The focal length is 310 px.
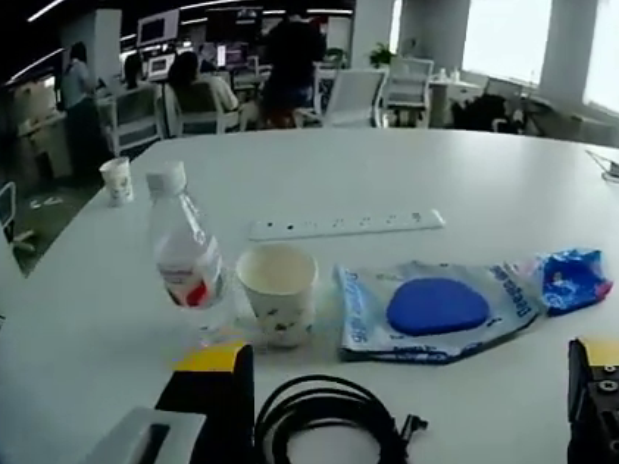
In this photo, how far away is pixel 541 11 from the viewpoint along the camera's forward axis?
1917 millimetres

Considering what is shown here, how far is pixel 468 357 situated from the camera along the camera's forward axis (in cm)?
25.2

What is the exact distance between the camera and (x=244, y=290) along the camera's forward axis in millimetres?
257

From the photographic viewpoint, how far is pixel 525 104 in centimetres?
208.6

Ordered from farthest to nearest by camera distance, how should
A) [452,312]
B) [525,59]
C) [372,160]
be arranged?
[525,59] > [372,160] > [452,312]

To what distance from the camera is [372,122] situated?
2151 millimetres

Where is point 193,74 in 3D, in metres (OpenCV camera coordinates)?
(-0.916, -1.078, 1.937)

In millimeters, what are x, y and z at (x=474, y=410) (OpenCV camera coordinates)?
(126, 156, 205)

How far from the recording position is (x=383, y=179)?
60.5cm

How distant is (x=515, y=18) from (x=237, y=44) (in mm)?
3144

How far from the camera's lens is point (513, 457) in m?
0.16

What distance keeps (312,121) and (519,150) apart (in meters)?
1.56

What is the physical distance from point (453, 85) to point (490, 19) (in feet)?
4.75

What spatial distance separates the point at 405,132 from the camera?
0.92 m

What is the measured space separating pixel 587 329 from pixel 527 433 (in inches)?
6.60

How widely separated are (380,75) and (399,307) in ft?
6.47

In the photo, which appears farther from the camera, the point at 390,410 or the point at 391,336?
the point at 391,336

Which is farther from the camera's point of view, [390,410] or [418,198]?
[418,198]

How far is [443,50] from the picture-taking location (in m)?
4.04

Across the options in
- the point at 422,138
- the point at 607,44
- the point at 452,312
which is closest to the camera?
the point at 452,312

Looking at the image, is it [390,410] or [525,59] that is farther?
[525,59]

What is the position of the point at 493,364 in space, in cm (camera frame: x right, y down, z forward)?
(16.4, 13.2, 23.8)

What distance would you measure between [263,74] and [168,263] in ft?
10.73
